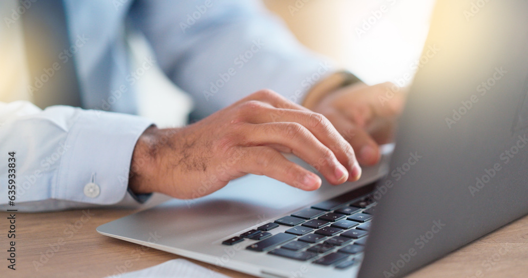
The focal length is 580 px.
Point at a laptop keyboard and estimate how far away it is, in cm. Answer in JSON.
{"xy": [317, 232], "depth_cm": 38.9}
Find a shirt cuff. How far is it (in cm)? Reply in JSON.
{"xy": [99, 157], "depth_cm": 48.8}
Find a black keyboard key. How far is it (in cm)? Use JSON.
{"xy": [344, 198], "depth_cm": 46.8}
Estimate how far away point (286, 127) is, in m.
0.46
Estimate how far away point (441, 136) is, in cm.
32.1
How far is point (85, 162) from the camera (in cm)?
48.8
